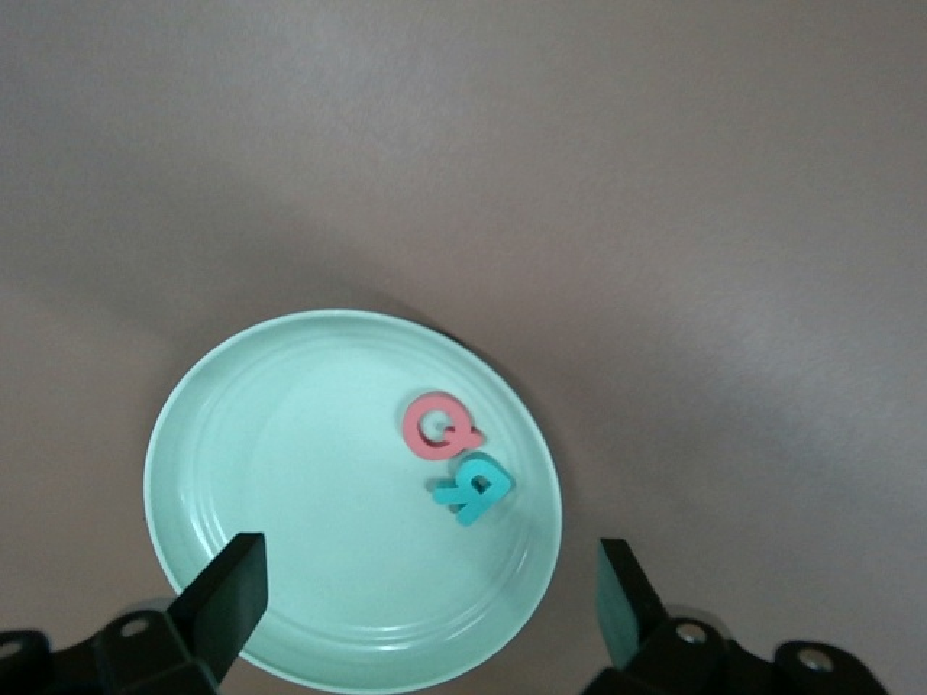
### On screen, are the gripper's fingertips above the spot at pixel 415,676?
yes

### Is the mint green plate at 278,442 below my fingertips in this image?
no

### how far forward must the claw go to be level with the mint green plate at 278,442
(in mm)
117 millimetres

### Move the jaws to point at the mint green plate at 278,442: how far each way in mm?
left 85 millimetres; up 8 millimetres

